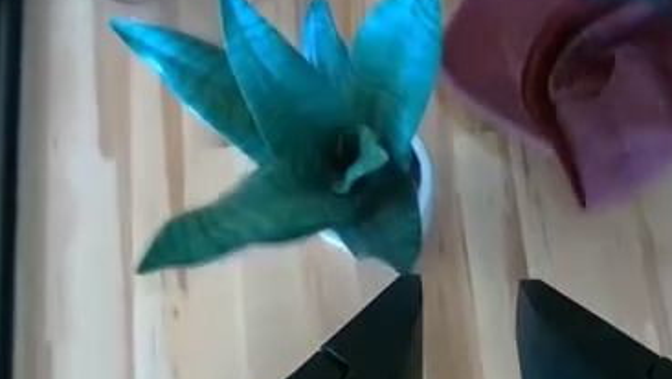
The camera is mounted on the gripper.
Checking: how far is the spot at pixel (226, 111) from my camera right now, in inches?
Close to 13 inches.
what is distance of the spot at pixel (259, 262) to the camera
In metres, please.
Depth: 0.49 metres.
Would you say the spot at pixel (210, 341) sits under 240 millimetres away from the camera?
nope
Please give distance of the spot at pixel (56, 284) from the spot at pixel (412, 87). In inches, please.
Approximately 14 inches.
